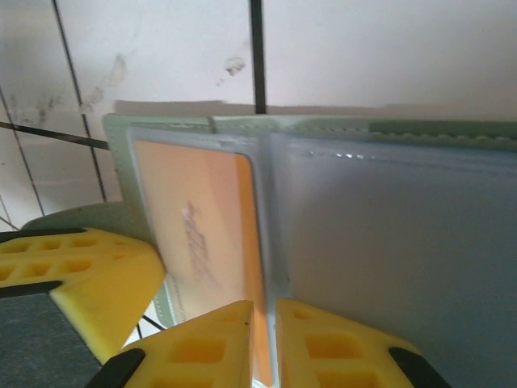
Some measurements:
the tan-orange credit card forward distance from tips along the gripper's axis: 21 mm
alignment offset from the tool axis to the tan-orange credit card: Left: 21 mm, up: 30 mm
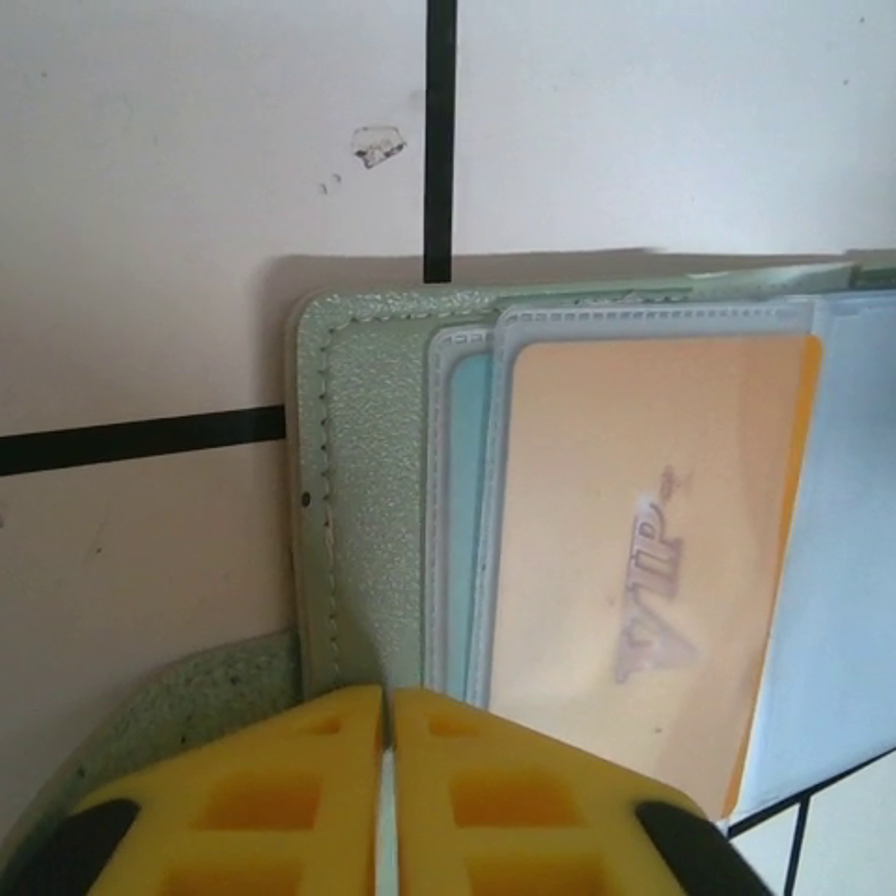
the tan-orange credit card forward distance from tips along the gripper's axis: 26 mm
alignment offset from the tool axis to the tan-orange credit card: Right: 38 mm, up: 23 mm
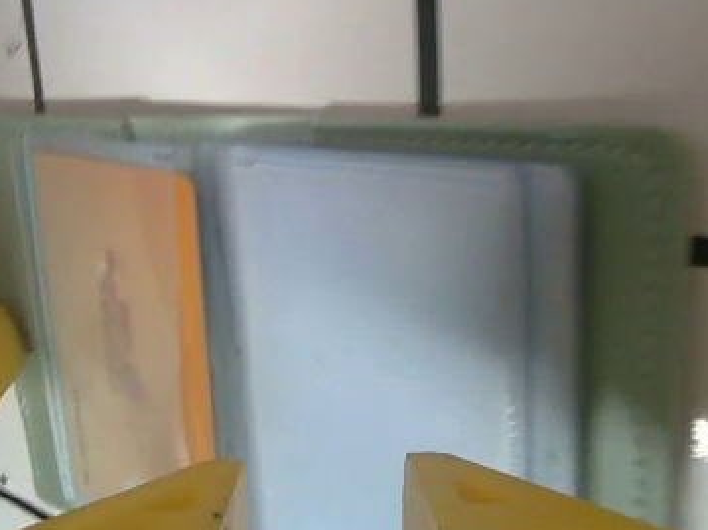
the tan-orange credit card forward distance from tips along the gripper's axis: 73 mm
